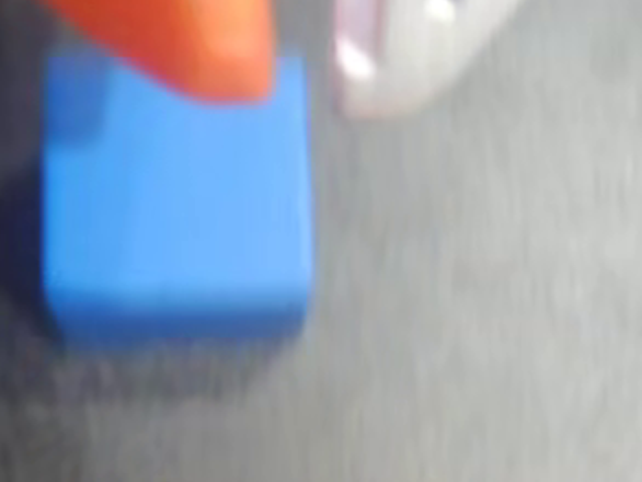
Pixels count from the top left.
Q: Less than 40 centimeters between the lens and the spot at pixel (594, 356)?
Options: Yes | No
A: Yes
